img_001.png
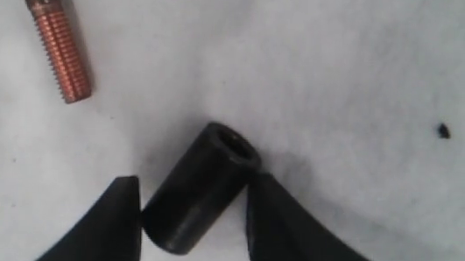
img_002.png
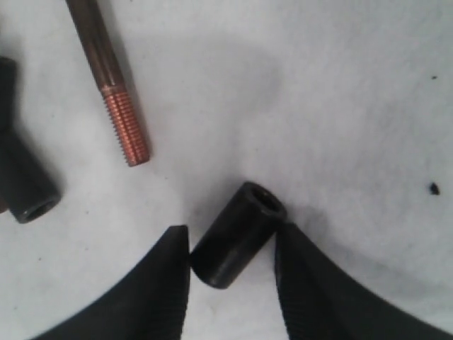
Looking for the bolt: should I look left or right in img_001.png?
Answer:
left
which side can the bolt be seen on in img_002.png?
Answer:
left
